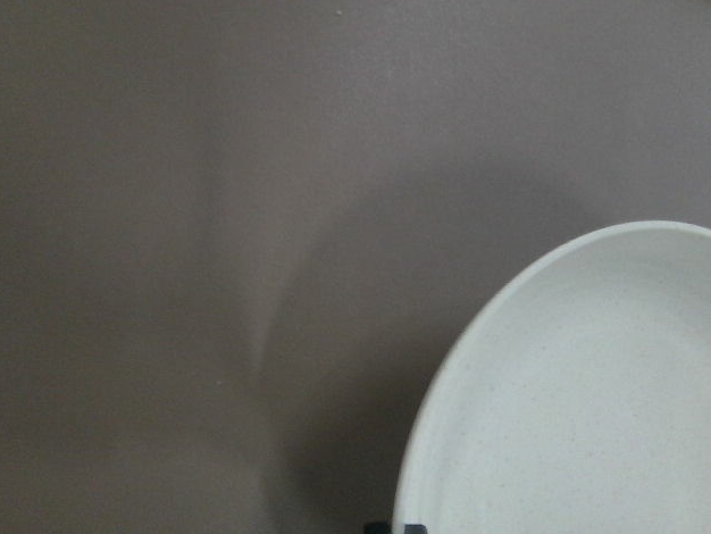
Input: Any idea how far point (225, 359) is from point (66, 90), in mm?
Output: Approx. 105 mm.
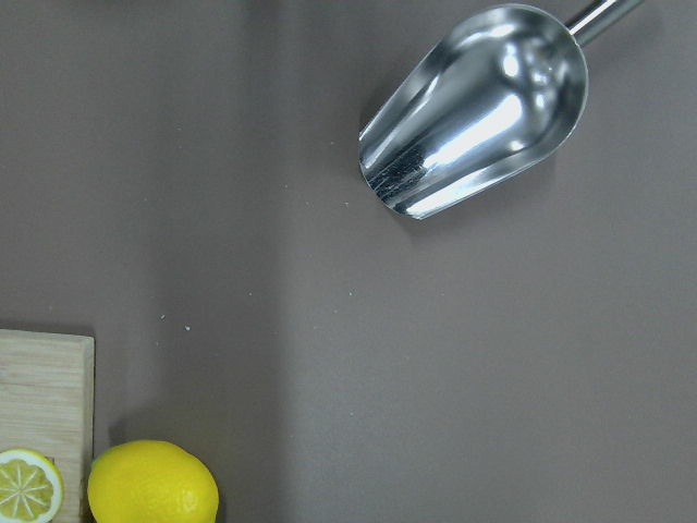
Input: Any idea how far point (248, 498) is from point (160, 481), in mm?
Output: Approx. 76 mm.
